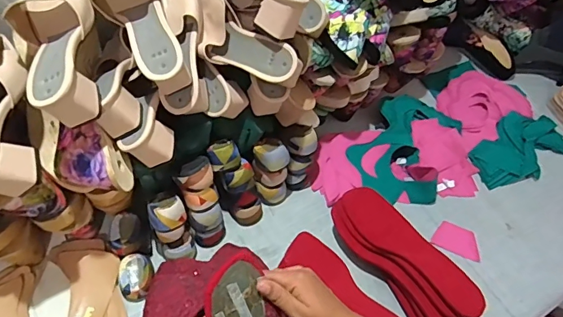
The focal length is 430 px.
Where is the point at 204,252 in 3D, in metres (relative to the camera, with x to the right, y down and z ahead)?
(-0.127, 0.153, 0.723)

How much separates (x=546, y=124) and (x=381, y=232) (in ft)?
1.55

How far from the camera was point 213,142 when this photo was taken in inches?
27.27

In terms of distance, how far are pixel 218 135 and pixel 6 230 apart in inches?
12.54

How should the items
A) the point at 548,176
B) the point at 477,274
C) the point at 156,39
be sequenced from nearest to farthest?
the point at 156,39, the point at 477,274, the point at 548,176

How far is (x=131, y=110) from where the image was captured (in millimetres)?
561

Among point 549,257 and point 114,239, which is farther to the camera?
point 549,257

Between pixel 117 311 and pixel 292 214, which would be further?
pixel 292 214

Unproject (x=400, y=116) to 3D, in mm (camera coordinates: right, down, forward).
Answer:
(235, -84, 861)

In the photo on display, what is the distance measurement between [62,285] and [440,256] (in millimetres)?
568

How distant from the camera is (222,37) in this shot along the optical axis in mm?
613

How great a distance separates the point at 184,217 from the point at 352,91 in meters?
0.37

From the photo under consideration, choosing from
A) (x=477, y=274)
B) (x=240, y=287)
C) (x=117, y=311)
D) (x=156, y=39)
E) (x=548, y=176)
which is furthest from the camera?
(x=548, y=176)

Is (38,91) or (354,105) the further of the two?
(354,105)

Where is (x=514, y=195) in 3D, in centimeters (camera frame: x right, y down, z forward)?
(42.7, 6.7, 80.8)

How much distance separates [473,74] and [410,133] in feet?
0.83

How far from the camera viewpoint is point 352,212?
696 millimetres

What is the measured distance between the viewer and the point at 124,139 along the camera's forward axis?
1.858ft

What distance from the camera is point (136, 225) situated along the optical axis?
2.208 feet

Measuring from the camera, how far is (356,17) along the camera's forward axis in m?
0.68

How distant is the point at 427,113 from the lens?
0.88 meters

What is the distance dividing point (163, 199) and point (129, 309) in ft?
0.54

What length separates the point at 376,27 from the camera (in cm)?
72.5
